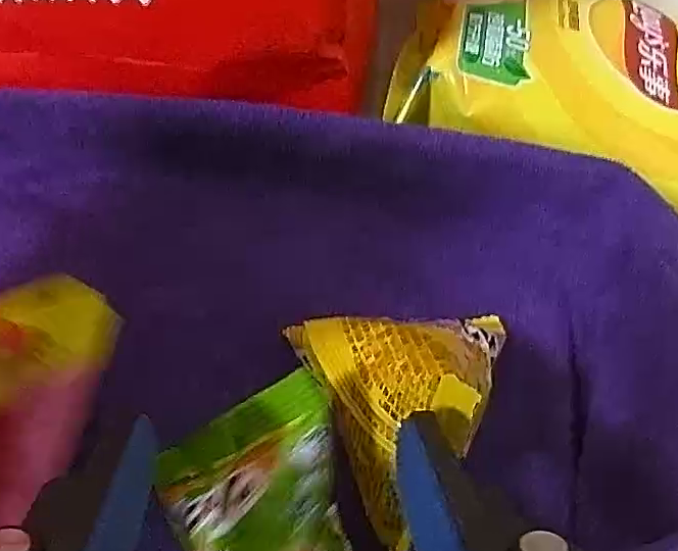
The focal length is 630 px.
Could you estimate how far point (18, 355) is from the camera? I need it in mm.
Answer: Around 151 millimeters
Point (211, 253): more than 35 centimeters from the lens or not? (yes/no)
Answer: No
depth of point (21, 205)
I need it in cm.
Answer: Around 22.9 centimeters
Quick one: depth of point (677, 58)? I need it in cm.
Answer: Around 23.3 centimeters
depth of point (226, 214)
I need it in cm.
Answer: Around 22.6 centimeters
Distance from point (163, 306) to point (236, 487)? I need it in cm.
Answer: Around 9.0 centimeters
